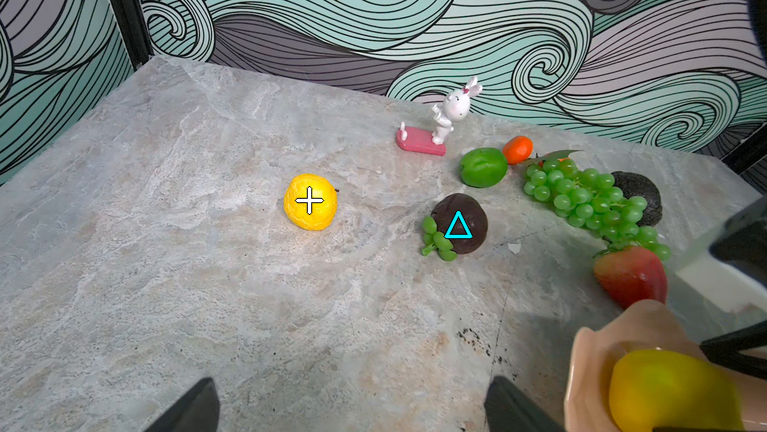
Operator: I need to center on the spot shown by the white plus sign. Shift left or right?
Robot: Left.
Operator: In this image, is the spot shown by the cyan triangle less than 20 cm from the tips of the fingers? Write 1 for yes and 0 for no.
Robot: 0
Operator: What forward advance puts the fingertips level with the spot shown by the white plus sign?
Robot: About 21.0 cm.
